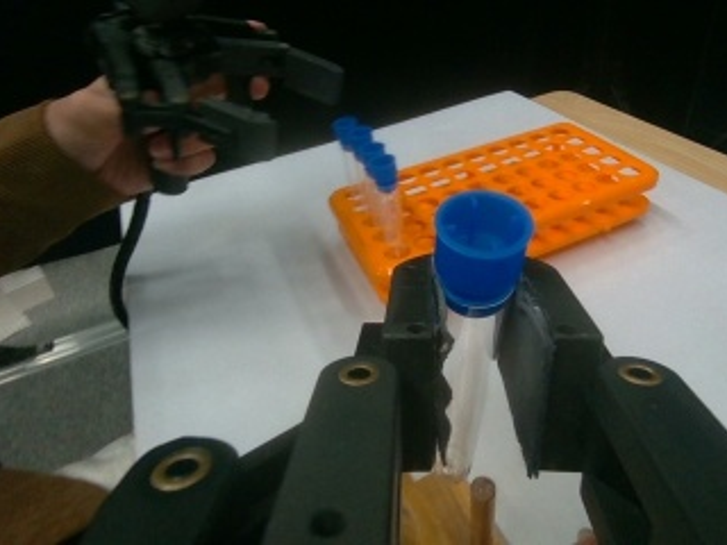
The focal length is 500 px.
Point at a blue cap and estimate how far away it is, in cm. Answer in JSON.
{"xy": [485, 221], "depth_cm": 7.8}
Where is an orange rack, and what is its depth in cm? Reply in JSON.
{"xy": [578, 180], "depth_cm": 38.7}
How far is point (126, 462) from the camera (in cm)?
37.1
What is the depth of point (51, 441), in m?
1.09
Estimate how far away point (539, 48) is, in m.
1.45
